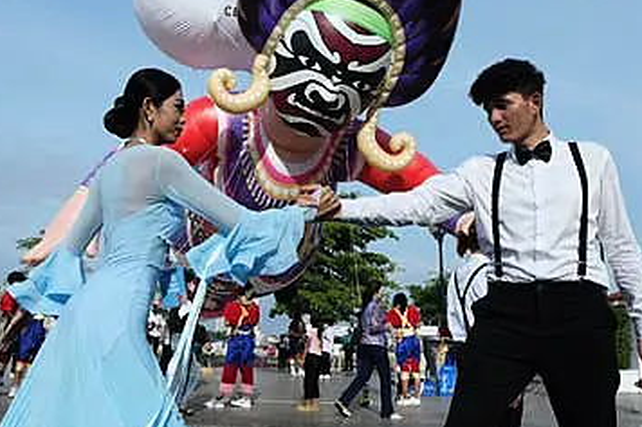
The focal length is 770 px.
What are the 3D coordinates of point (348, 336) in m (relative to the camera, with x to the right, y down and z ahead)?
(1.00, 4.39, 27.44)

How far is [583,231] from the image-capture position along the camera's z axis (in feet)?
8.39

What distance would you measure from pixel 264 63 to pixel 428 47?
1618 mm

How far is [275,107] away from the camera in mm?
7692

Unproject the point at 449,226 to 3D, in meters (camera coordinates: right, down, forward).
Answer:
(0.91, 0.09, 5.44)

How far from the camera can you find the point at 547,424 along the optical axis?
347 inches

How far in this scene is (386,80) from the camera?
25.1 feet

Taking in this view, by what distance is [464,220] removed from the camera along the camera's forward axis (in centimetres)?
340

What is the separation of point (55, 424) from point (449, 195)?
1.54 m

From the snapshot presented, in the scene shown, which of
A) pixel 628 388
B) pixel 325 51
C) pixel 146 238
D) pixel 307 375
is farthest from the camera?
pixel 628 388

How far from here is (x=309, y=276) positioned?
3596cm

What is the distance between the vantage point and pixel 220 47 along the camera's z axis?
8.67 meters

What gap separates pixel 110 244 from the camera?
2.43 meters

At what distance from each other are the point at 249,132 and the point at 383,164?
1.43 metres

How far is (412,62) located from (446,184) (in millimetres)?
5139

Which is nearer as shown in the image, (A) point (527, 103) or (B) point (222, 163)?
(A) point (527, 103)

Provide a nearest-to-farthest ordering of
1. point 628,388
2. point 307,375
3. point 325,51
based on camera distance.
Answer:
1. point 325,51
2. point 307,375
3. point 628,388

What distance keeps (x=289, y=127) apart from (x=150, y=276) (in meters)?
5.44

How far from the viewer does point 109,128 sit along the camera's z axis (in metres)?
2.63

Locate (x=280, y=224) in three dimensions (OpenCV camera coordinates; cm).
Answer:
(-13, 4, 255)

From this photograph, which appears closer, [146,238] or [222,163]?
[146,238]

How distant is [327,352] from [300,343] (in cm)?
479

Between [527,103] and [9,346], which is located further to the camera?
[9,346]
